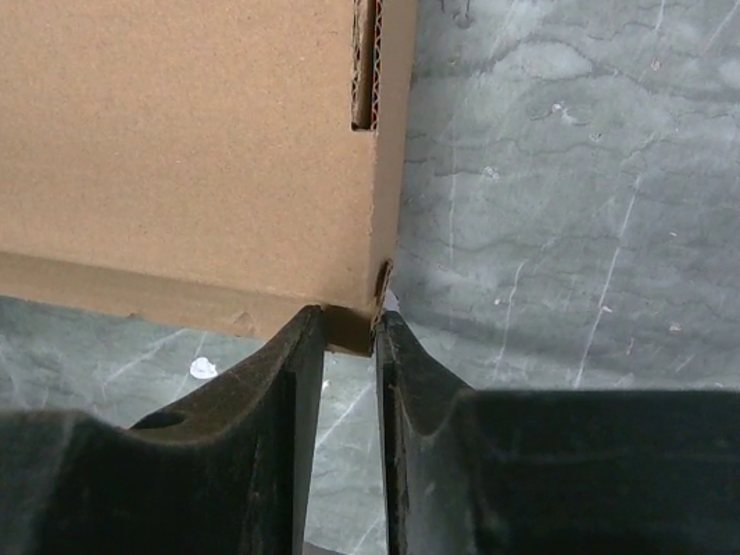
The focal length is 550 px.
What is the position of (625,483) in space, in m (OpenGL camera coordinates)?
(0.015, -0.012, -0.031)

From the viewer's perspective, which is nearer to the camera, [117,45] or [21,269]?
[117,45]

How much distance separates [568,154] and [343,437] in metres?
0.117

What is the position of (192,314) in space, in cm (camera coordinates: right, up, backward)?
(-5.3, -1.1, -16.5)

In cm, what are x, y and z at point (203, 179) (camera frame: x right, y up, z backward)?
(-4.3, 2.5, -14.0)

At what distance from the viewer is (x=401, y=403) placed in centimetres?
8.6

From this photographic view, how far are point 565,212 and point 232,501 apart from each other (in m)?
0.104

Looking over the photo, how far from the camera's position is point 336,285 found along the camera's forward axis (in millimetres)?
146

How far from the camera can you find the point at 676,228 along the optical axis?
132 millimetres

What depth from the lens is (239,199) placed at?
5.55 inches

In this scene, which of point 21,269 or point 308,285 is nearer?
point 308,285

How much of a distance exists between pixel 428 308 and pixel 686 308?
0.067 metres

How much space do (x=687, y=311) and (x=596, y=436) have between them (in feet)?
0.418

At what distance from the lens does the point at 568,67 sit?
120 mm

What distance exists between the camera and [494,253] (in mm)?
145

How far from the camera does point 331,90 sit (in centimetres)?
12.4

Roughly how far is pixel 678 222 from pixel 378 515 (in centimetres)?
14.2

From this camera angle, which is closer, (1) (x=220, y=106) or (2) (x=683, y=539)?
(2) (x=683, y=539)

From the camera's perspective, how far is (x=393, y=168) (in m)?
0.136

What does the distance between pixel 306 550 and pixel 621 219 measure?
174mm

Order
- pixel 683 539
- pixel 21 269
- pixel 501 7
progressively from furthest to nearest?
pixel 21 269, pixel 501 7, pixel 683 539

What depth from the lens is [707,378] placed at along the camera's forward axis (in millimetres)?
148

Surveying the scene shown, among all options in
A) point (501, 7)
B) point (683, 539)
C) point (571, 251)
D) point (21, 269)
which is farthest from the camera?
point (21, 269)
